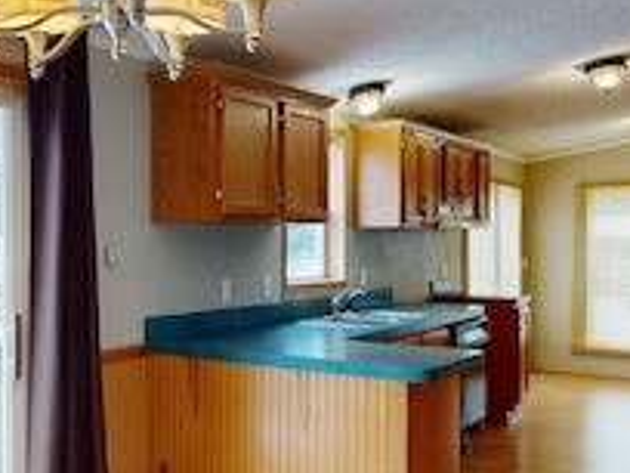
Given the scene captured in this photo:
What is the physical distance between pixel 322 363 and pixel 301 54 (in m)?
1.76

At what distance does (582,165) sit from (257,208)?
5.98m

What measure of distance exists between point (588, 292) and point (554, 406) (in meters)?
2.04

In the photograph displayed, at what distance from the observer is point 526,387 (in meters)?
7.38

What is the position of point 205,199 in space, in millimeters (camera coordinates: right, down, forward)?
(-507, -163, 3514)

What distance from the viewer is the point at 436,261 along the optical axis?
7.13 m

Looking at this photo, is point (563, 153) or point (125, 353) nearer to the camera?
point (125, 353)

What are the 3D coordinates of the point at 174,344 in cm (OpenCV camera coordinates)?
(-64, 48, 349)

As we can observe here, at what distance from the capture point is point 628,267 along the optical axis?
8797 millimetres

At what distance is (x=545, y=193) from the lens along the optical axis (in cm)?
923

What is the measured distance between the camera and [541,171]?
9.28 metres

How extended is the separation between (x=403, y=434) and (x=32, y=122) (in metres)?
1.80

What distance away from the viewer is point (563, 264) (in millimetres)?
9079

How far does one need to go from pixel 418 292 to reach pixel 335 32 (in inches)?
127

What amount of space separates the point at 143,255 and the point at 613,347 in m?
6.43

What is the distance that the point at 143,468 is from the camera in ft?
11.6

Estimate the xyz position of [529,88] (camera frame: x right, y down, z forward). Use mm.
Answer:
(1321, -976, 5771)

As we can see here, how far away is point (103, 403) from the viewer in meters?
3.14

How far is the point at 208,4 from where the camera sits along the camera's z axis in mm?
1622
